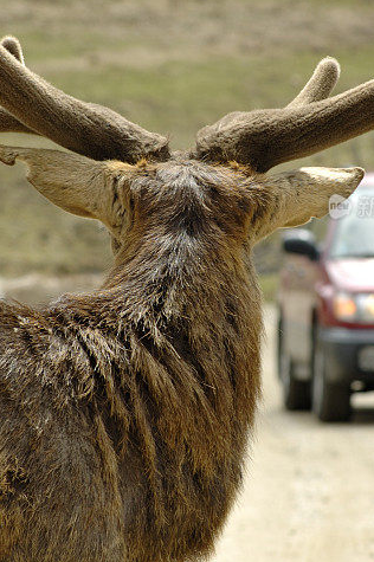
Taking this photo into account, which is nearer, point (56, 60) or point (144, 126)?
point (144, 126)

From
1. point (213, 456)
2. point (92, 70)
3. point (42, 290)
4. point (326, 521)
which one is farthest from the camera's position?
point (92, 70)

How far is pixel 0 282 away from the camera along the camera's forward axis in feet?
160

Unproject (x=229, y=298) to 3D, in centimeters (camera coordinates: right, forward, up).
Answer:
(11, 947, -5)

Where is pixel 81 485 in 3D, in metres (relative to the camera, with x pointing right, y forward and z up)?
(-0.25, 8.65, -0.49)

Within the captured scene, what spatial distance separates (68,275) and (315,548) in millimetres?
31249

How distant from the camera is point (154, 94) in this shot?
70193 mm

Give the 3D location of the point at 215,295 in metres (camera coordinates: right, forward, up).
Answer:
(0.08, 9.42, -0.04)

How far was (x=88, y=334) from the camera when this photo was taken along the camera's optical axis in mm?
9248

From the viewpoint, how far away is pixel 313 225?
40.4m

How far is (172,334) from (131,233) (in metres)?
0.52

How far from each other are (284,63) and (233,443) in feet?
218

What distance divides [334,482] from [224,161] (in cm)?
1067

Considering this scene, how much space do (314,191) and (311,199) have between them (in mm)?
24

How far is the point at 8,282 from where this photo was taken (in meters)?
42.8

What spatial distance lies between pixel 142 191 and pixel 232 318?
1.62 ft

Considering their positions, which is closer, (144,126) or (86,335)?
(86,335)

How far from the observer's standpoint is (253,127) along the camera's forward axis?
1038 cm

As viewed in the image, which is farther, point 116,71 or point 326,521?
point 116,71

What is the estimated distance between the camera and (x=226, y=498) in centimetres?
931

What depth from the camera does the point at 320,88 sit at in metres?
12.2

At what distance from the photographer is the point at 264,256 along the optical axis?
52.6m

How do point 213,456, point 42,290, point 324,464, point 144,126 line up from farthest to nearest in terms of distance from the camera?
point 144,126
point 42,290
point 324,464
point 213,456
